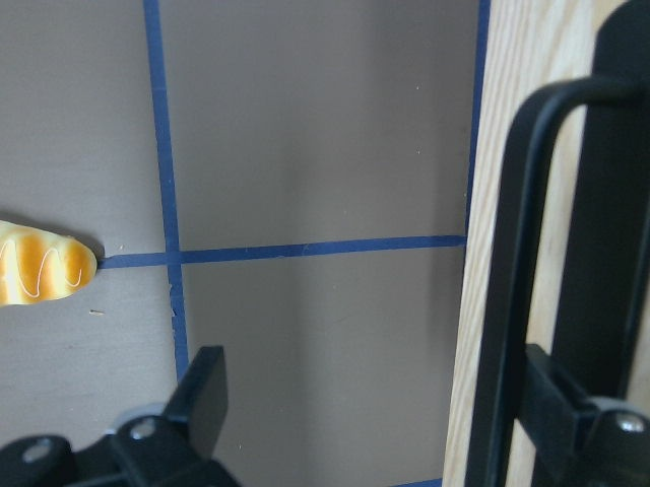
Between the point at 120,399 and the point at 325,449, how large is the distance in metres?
0.177

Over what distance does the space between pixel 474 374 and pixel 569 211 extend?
118mm

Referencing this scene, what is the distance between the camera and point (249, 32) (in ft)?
1.082

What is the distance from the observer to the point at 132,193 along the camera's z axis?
0.338 metres

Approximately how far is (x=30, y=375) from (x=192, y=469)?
34.4 cm

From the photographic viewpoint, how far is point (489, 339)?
135 mm

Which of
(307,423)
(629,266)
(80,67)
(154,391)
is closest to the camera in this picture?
(629,266)

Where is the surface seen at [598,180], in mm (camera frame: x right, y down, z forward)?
(76, -18, 135)

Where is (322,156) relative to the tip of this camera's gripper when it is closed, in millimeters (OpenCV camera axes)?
(-20, -103, 200)

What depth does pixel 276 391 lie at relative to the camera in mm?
396

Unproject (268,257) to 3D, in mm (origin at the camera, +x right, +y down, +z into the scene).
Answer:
(-50, 12, 368)

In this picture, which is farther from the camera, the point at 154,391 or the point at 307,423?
the point at 307,423

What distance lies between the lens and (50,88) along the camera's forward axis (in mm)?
313

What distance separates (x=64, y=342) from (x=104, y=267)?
0.215 feet

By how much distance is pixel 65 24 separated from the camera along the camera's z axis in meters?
0.307

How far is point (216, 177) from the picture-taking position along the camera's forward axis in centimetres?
34.7

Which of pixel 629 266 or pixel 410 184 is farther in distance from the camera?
pixel 410 184

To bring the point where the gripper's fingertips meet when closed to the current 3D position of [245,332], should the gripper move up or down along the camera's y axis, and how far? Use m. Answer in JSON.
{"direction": "down", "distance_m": 0.033}

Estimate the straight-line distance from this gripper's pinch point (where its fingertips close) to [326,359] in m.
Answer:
0.248

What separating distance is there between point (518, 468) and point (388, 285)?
22.4 cm

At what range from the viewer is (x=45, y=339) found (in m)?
0.349

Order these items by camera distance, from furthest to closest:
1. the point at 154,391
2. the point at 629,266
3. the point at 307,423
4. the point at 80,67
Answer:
the point at 307,423, the point at 154,391, the point at 80,67, the point at 629,266

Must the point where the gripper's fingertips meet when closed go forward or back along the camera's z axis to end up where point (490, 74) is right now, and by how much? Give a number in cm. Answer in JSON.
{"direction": "forward", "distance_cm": 6.0}

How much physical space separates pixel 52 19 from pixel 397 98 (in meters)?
0.239

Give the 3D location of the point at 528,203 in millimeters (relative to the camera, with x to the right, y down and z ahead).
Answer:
(49, -10, 119)

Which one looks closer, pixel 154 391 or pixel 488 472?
pixel 488 472

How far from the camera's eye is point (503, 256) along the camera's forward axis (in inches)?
5.00
